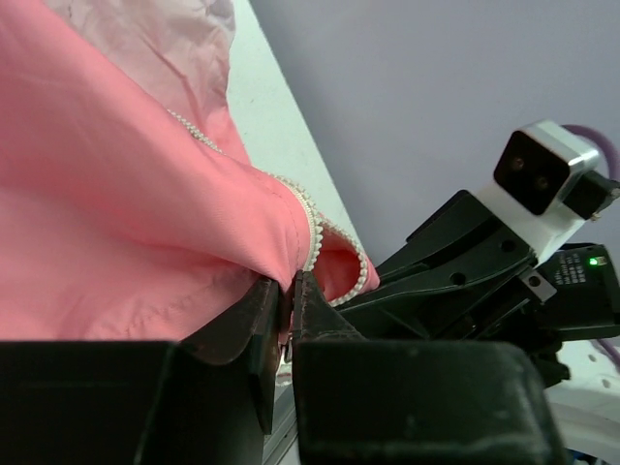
Given the surface at <46, 135> and the surface at <437, 124>, return the one closer to the camera.
=> surface at <46, 135>
For this image, determine the depth of the surface at <477, 104>. (Unit: centimetres) A rough figure will do.
=> 60
I'd like to know which is nearer the camera: the surface at <410, 226> or the surface at <498, 279>.
=> surface at <498, 279>
Distance of the surface at <205, 164> from camera < 20 centimetres?
=> Yes
Using depth, how far is the surface at <437, 124> from the surface at <46, 135> (centimetres)? A rough figure will do.
=> 62
What depth does the camera see the surface at <75, 48> at (centimetres)? A rough figure will do.
=> 13
